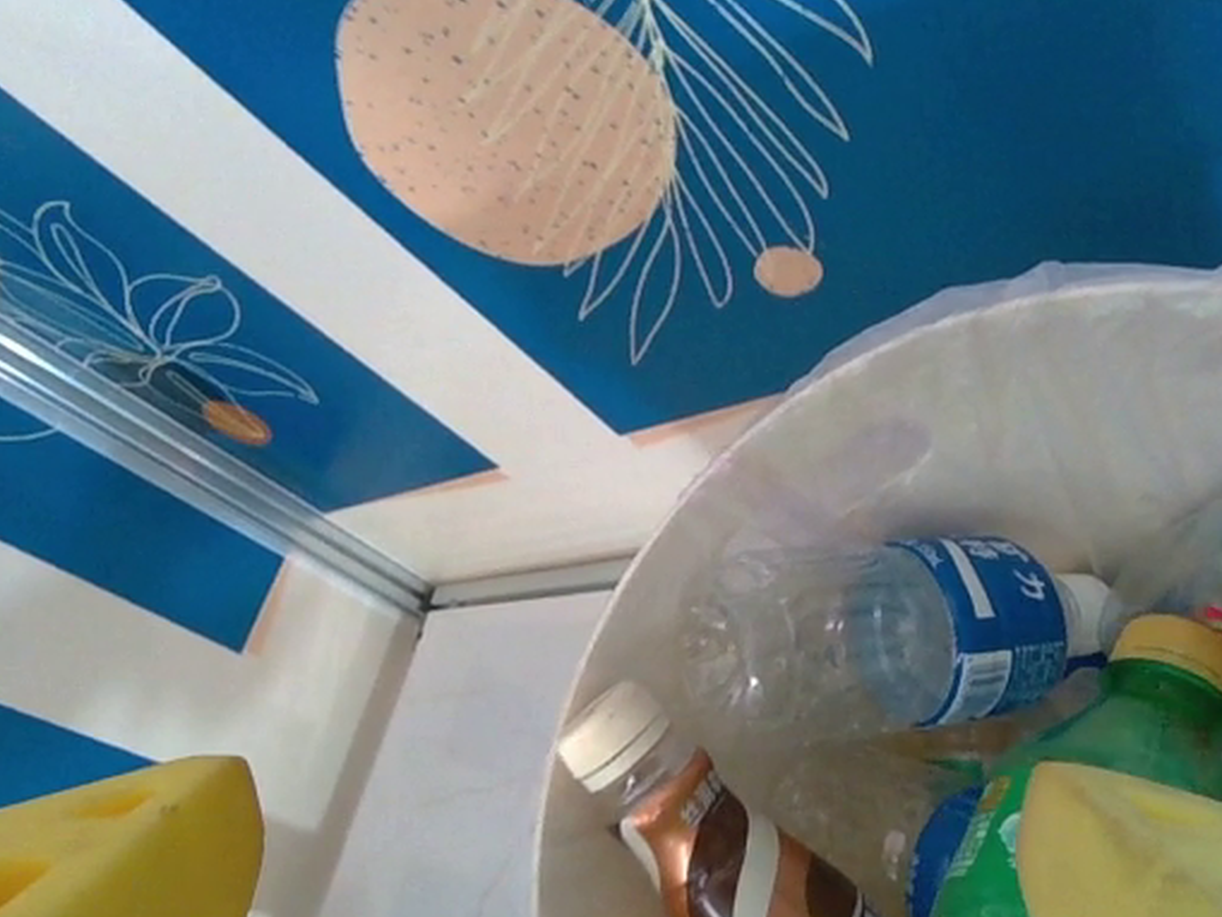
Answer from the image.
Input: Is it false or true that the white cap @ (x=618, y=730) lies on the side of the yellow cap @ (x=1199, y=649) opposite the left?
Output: false
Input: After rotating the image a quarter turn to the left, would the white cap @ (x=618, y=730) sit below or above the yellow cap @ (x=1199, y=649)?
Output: below
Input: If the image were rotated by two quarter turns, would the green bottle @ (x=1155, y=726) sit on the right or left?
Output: left
